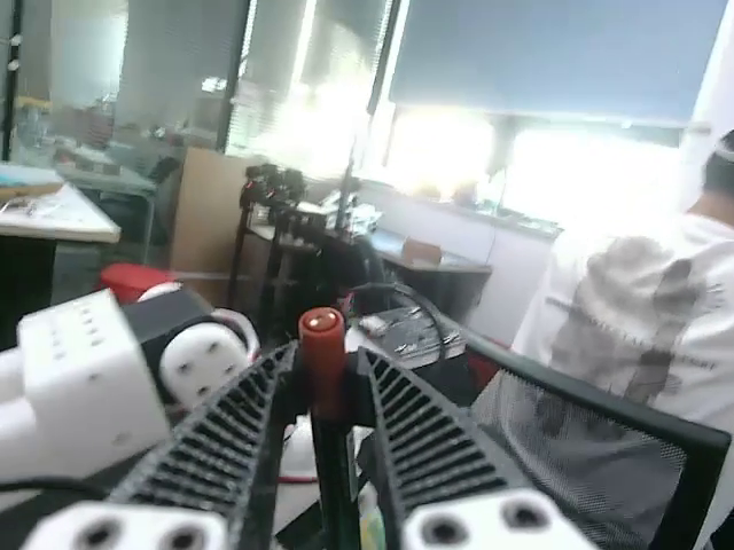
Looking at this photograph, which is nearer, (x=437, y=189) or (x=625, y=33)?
(x=625, y=33)

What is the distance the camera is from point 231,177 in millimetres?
2444

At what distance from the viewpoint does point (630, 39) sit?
6.876ft

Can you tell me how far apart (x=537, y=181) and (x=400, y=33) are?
1.198 metres

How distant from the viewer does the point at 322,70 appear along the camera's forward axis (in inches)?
114.33

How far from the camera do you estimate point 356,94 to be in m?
3.012

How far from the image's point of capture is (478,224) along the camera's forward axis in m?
2.549

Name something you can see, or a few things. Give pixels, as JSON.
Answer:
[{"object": "red-capped pen", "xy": [323, 332]}]

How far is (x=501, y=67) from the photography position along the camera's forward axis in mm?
2478

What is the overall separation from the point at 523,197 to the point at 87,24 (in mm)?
2069

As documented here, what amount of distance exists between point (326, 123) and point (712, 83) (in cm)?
182.2

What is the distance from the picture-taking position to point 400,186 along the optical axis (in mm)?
2874

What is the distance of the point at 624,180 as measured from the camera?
2.130 meters

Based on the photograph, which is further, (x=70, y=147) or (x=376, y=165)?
(x=376, y=165)

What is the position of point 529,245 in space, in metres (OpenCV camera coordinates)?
(0.769, -0.099, 2.385)

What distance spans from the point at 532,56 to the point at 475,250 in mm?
917

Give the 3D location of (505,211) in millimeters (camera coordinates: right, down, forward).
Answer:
(682, -266, 2467)
